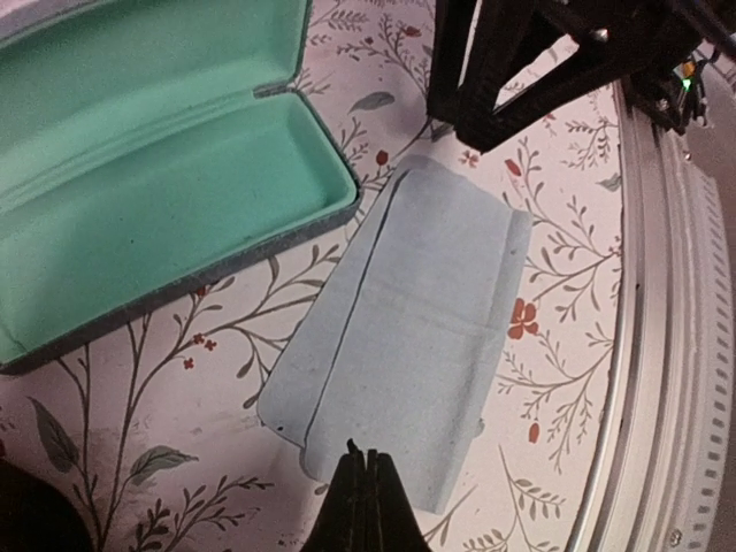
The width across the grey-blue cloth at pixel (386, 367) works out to 7.4 centimeters.
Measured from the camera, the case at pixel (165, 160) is 14.6 centimeters away.
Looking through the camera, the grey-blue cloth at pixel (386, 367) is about 14.1 centimeters away.
